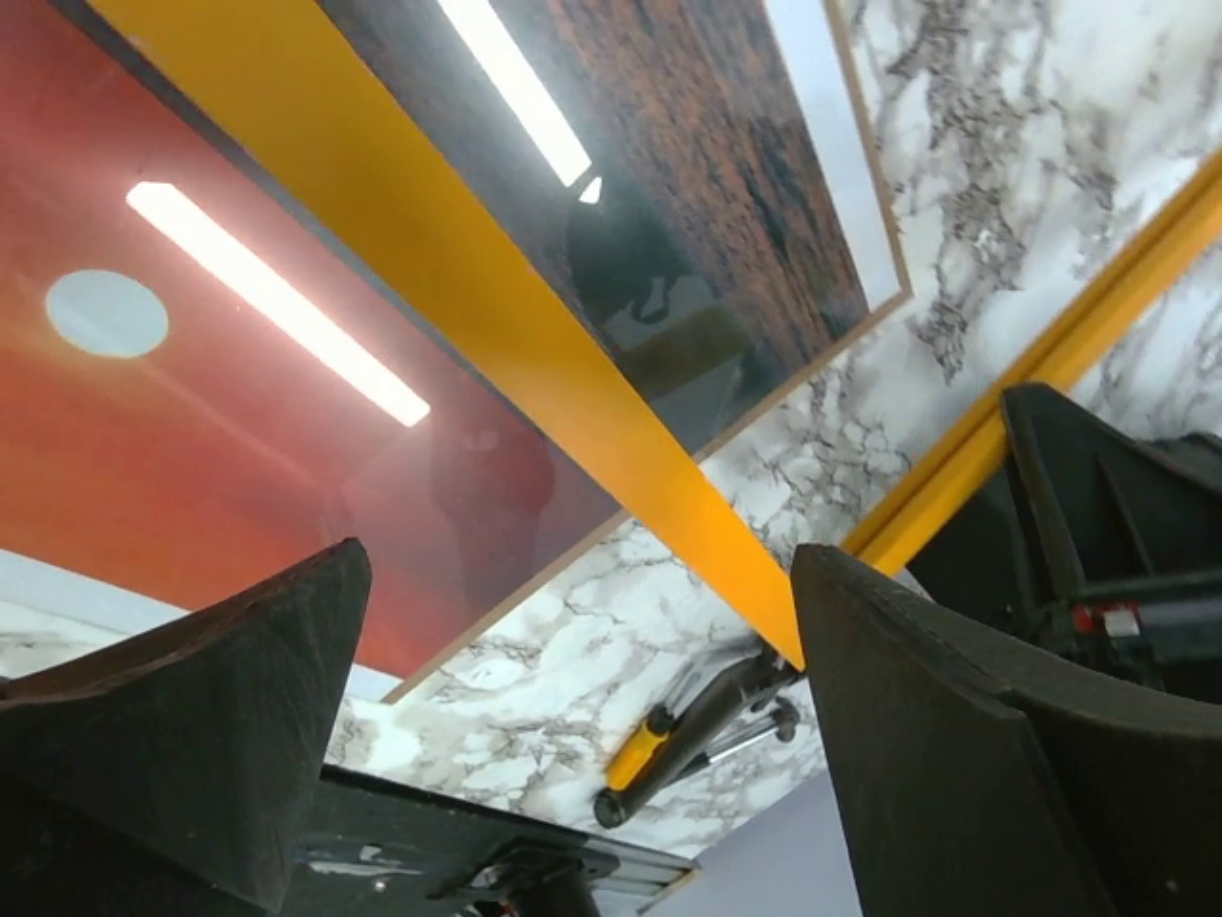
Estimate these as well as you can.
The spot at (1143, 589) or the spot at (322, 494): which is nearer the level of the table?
the spot at (322, 494)
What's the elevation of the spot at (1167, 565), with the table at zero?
0.145 m
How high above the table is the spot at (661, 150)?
0.000 m
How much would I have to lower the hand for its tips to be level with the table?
0.114 m
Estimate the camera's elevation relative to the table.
0.197 m
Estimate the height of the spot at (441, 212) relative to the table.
0.078 m
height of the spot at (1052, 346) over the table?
0.060 m
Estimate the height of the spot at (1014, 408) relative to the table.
0.075 m
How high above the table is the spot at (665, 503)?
0.087 m
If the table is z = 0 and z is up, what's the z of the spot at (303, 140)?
0.077 m
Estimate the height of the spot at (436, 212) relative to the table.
0.078 m
